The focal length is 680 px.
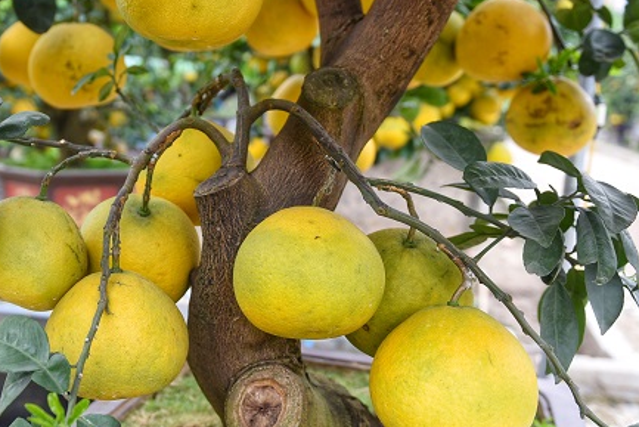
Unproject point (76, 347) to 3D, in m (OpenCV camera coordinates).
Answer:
(-0.26, 0.14, 0.70)

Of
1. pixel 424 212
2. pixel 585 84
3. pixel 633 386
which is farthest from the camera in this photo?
pixel 424 212

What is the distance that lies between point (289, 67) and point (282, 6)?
133 cm

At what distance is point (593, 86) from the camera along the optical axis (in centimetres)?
230

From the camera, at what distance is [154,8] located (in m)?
0.72

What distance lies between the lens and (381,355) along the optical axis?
2.61 feet

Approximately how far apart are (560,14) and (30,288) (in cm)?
125

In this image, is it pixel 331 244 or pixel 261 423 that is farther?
pixel 261 423

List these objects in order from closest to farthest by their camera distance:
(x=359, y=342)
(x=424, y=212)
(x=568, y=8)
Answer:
(x=359, y=342) < (x=568, y=8) < (x=424, y=212)

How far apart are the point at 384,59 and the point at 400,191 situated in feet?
0.69

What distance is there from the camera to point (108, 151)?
0.94m

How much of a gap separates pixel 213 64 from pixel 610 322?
2145 millimetres

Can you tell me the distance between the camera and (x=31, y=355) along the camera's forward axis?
615 mm

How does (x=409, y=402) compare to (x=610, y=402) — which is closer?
(x=409, y=402)

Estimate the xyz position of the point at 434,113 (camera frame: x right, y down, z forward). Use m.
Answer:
(0.33, -0.30, 2.10)

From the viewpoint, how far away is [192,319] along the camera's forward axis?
3.28ft

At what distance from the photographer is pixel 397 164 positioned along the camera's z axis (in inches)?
129

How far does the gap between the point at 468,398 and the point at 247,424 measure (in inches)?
15.2

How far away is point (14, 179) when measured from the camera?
4.18 metres

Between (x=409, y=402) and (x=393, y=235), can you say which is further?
(x=393, y=235)

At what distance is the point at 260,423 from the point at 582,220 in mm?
505

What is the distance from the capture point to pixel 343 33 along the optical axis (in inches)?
42.5

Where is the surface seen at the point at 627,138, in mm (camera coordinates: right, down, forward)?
(6726, -1646, 16260)
